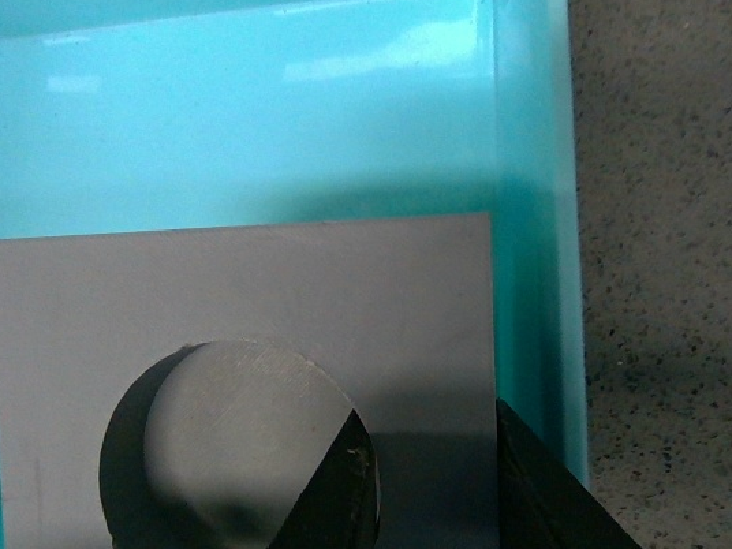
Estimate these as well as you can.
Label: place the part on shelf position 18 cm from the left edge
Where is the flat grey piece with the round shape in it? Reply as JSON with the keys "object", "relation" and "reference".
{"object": "flat grey piece", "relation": "in", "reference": "turquoise container"}
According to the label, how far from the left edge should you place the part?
You should place the part 18 cm from the left edge.
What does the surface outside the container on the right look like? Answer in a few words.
Grey with dark speckles
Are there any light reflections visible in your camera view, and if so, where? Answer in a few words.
Yes, on the glossy turquoise plastic
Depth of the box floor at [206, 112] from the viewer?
24.1 centimeters
